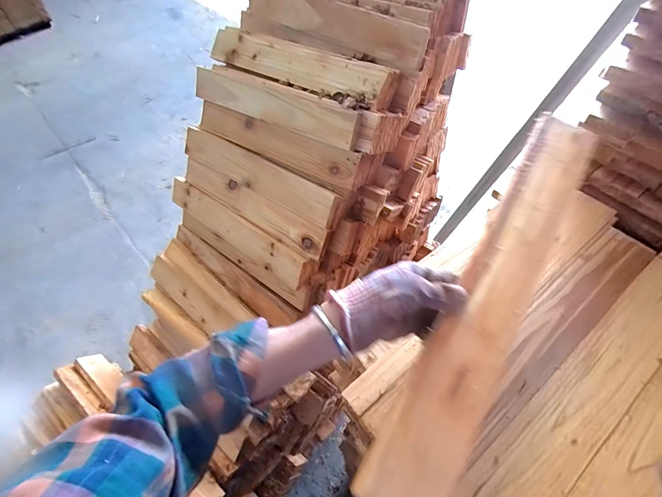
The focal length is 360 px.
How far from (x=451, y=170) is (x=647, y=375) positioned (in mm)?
1970

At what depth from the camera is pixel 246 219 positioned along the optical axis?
825mm

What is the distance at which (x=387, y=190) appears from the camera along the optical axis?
2.403 ft

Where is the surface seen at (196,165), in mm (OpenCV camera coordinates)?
(-339, -210, 895)

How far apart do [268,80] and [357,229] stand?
14.83 inches

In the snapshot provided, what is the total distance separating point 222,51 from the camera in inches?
33.02

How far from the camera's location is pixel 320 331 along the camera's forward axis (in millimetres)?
340

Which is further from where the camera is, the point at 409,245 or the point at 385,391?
the point at 409,245

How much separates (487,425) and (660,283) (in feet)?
1.023

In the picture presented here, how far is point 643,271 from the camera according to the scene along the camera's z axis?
1.568 feet

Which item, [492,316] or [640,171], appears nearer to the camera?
[492,316]

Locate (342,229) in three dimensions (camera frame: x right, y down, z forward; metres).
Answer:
(0.023, -0.040, 0.724)

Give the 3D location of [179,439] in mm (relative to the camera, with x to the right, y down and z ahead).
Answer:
(-123, 154, 287)

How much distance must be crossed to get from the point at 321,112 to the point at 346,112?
0.200 feet

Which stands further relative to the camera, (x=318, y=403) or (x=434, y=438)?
(x=318, y=403)

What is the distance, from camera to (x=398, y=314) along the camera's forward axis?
349 mm

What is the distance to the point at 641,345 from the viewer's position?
1.378 ft

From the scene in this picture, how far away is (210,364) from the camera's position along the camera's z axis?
12.12 inches

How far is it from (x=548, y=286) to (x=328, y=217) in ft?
1.274

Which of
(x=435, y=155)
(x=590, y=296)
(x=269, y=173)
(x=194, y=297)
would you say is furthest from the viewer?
(x=194, y=297)

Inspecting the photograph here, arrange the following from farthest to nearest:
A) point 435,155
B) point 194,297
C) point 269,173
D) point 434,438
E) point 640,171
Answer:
point 194,297
point 435,155
point 269,173
point 640,171
point 434,438

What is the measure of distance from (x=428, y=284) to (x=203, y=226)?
736 millimetres

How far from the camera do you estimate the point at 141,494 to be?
9.10 inches
